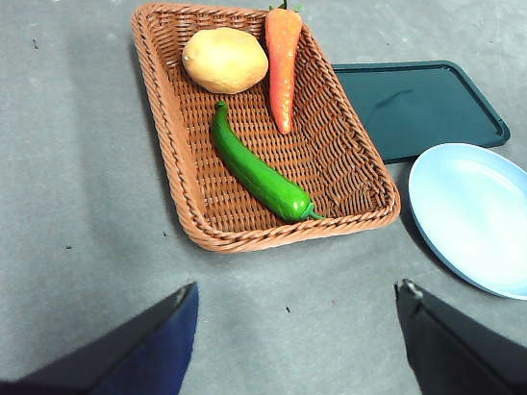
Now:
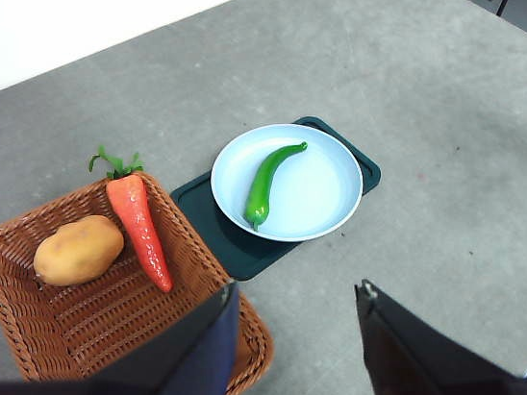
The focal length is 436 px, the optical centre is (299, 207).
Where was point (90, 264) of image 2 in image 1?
[238, 71]
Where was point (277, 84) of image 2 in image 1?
[425, 27]
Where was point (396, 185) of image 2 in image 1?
[520, 153]
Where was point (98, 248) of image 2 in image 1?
[249, 60]
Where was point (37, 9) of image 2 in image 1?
out of view
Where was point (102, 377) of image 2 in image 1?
on the gripper
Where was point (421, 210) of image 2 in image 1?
out of view
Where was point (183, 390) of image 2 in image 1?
on the gripper
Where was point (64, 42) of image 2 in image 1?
out of view
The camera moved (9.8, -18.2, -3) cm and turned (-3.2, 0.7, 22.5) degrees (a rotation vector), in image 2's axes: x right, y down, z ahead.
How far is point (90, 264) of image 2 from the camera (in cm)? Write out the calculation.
In image 1: (238, 71)
Lens distortion: small
Corrected for the turn = (238, 71) rotated by (3.2, -0.7, -22.5) degrees = (178, 80)
Shift in y = 80 - 264 = -184 px
Pixels from centre = 80 - 207 = -127 px
Depth = (focal length · move down - pixels from centre · move ahead) / shift = (436 · (-18.2) - (-127) · (-3)) / (-184) = (-7935.2 - 381) / (-184) = -8316.2 / (-184) = 45.2 cm
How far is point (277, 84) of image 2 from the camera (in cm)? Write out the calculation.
In image 1: (425, 27)
Lens distortion: small
Corrected for the turn = (425, 27) rotated by (3.2, -0.7, -22.5) degrees = (338, -36)
Shift in y = -36 - 84 = -120 px
Pixels from centre = -36 - 207 = -243 px
Depth = (focal length · move down - pixels from centre · move ahead) / shift = (436 · (-18.2) - (-243) · (-3)) / (-120) = (-7935.2 - 729) / (-120) = -8664.2 / (-120) = 72.2 cm
